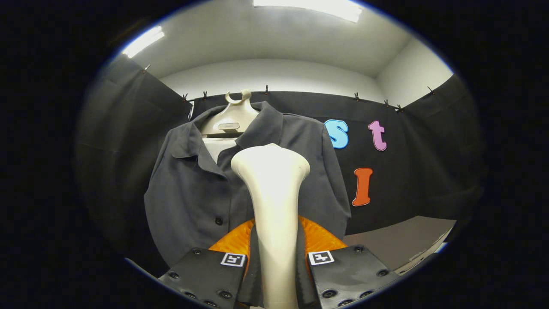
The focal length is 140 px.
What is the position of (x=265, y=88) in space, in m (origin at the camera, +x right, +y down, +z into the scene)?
(-0.118, -0.766, 1.154)

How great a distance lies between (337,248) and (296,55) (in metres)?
2.799

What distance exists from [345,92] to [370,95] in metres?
0.554

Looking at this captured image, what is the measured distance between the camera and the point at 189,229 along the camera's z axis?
0.677 feet

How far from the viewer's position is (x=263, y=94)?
1110 millimetres

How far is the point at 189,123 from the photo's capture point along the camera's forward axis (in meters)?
0.289

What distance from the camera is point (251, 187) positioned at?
12.9 centimetres

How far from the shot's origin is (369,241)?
1.095ft

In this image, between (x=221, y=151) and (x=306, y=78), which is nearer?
(x=221, y=151)

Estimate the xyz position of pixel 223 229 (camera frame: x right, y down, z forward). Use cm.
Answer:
(-9.7, 14.0, 20.7)

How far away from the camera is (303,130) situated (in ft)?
0.916

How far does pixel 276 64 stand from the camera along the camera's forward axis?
1.887 meters

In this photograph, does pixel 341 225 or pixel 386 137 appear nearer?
pixel 341 225

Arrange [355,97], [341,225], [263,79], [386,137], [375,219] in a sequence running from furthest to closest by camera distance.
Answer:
[263,79]
[355,97]
[386,137]
[375,219]
[341,225]

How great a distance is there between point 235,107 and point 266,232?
32.3 cm

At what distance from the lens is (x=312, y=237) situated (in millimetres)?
94

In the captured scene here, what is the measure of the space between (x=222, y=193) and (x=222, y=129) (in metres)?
0.153

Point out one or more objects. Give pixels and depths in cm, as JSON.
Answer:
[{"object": "steamer", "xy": [273, 206], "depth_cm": 11.5}, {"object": "shirt", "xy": [193, 193], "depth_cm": 23.0}]
